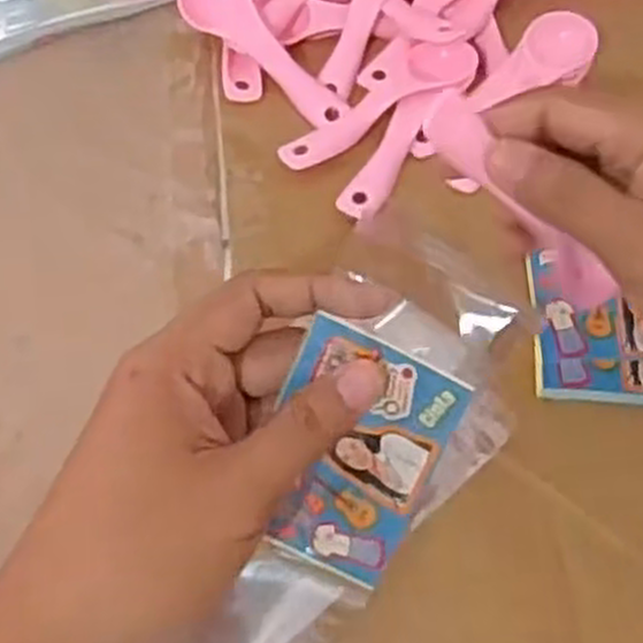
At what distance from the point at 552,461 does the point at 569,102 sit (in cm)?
15.2

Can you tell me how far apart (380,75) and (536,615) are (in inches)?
10.27

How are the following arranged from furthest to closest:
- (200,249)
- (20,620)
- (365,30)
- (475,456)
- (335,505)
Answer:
(365,30)
(200,249)
(475,456)
(335,505)
(20,620)

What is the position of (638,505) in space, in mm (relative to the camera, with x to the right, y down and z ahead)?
(129, 73, 375)

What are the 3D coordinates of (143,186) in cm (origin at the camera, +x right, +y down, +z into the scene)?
(-8.5, -6.5, 43.5)

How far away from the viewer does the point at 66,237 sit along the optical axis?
1.381 feet

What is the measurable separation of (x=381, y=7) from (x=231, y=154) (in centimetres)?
11.4

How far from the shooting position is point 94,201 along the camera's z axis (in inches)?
16.93

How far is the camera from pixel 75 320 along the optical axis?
0.41m

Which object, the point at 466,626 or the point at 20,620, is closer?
the point at 20,620

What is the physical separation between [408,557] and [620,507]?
0.291 feet

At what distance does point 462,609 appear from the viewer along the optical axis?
36.0cm

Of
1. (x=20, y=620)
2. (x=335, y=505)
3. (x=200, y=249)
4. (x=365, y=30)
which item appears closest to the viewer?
(x=20, y=620)

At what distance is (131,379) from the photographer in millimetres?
301

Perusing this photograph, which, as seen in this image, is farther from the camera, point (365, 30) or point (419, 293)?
point (365, 30)

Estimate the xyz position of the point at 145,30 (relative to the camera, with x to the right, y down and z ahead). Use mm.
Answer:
(-95, -158, 484)

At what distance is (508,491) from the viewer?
374 mm

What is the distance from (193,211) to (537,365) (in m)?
0.17

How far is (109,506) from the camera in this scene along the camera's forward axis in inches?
11.28

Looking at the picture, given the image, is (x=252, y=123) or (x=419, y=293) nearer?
(x=419, y=293)

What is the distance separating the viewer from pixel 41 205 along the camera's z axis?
1.401 feet

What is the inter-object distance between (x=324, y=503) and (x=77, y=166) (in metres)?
0.21

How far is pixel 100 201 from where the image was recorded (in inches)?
16.93
